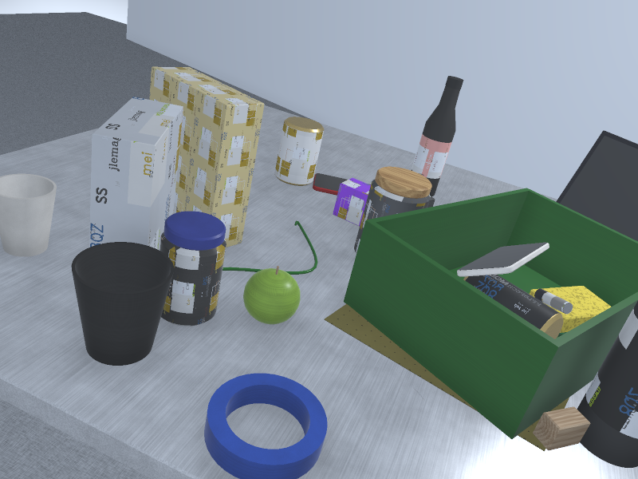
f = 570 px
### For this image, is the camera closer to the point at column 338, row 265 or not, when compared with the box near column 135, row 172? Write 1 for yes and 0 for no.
0

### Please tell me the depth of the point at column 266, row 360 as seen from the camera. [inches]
23.8

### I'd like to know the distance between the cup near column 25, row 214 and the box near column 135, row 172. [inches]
6.9

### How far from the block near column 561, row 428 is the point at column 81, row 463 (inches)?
44.0

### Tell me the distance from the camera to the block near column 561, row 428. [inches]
21.9

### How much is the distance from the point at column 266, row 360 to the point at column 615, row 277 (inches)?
21.6

